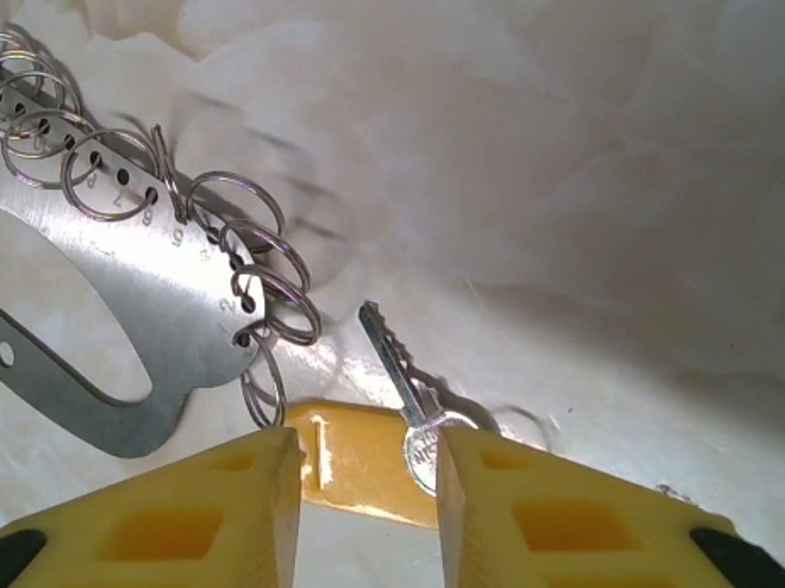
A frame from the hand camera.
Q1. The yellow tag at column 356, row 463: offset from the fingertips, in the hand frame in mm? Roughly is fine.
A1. left by 2, down by 41, forward by 37

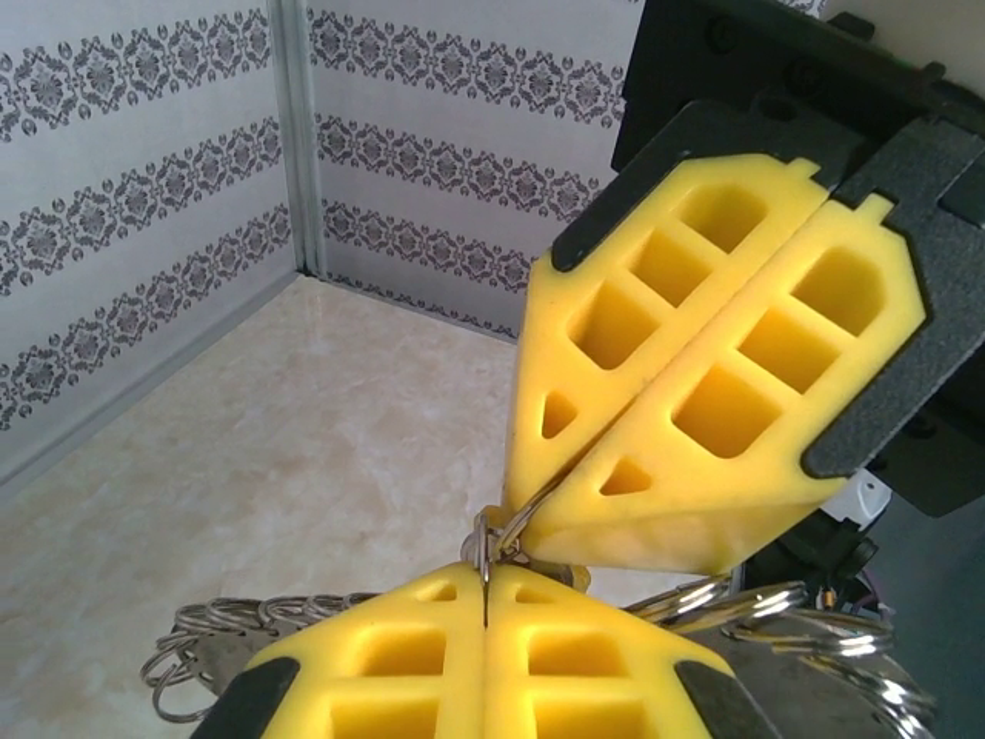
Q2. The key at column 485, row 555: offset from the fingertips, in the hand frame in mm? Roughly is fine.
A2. left by 0, up by 9, back by 1

